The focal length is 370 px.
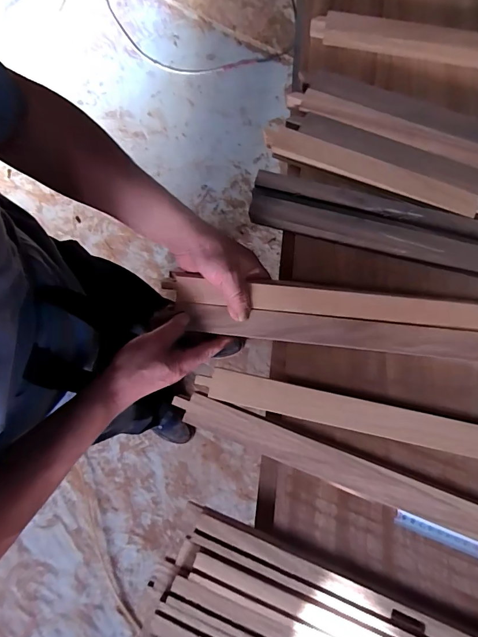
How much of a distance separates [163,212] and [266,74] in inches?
51.65

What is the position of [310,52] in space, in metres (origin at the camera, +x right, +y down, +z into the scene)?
(0.114, -0.422, 0.537)

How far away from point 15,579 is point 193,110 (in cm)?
170.4

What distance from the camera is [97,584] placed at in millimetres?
1249

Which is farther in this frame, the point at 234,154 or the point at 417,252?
the point at 234,154

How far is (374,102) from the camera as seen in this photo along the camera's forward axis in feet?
1.519

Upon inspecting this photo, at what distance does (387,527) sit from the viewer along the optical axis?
43.0cm

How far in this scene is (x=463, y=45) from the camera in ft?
1.543

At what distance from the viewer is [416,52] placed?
1.608ft

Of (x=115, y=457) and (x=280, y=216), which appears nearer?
(x=280, y=216)

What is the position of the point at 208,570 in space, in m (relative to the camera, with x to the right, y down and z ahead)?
(-0.028, 0.259, 0.419)

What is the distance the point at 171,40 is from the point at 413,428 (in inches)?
66.06

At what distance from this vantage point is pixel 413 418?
0.413 m

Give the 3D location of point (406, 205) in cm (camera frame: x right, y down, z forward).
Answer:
(21.8, -14.8, 44.9)

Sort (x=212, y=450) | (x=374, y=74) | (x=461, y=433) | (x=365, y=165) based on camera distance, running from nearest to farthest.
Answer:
1. (x=461, y=433)
2. (x=365, y=165)
3. (x=374, y=74)
4. (x=212, y=450)

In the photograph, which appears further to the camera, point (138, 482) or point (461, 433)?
point (138, 482)

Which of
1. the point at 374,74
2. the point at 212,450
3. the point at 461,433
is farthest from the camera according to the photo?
the point at 212,450

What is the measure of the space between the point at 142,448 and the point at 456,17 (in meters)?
1.347

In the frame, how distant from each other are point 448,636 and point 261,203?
0.500 m

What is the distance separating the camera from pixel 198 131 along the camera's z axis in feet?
4.634

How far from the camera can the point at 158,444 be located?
1.293 metres

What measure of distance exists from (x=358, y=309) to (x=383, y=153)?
21.7 cm

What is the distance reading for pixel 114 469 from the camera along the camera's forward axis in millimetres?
1295
